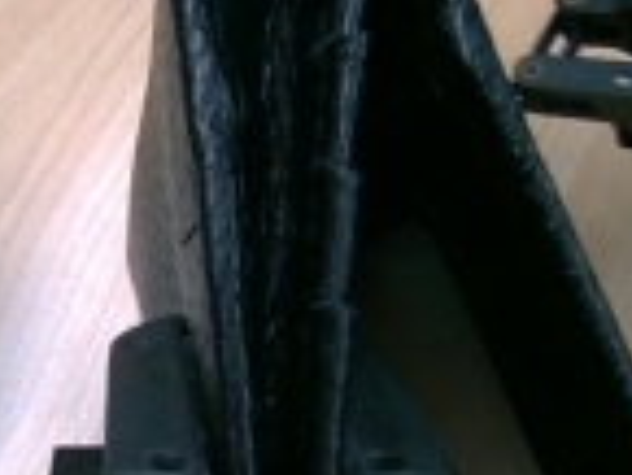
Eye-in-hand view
Input: Which has the larger distance to the camera, the spot at (x=608, y=167) or the spot at (x=276, y=128)?
Output: the spot at (x=608, y=167)
Input: Which is farther out, the spot at (x=224, y=185) or the spot at (x=106, y=76)?
Output: the spot at (x=106, y=76)
Input: Answer this for the image: the spot at (x=581, y=228) closer to the camera than the spot at (x=320, y=41)? Reply YES or NO.
Output: NO
Input: I'm wondering how far the spot at (x=608, y=167) is from the folded wallet located at (x=307, y=150). [cm]
Output: 30.8 cm
Input: I want to know how far the spot at (x=629, y=451) is from the camera. [cm]
Output: 9.9 cm
